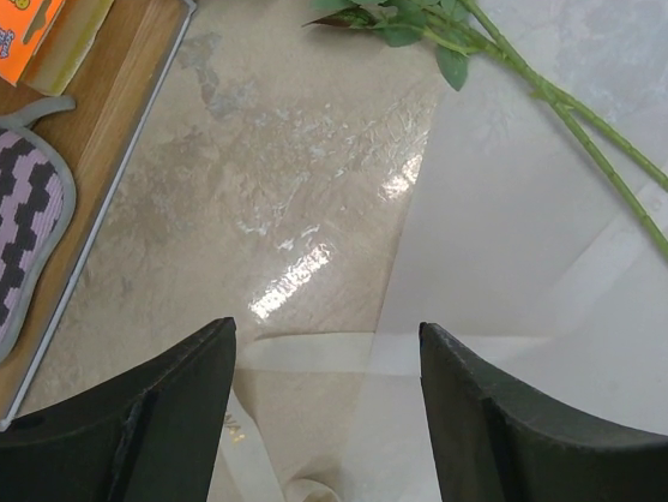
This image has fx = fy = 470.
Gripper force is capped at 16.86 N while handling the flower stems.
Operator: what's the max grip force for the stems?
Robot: The grip force cap is 16.86 N.
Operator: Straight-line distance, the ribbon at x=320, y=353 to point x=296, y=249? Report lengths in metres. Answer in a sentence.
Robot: Measured in 3D, the distance from the ribbon at x=320, y=353 to point x=296, y=249 is 0.07 meters.
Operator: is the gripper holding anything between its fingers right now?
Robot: No, there's nothing between the fingers.
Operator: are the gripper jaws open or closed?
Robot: The jaws are open.
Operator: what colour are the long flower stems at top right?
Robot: green
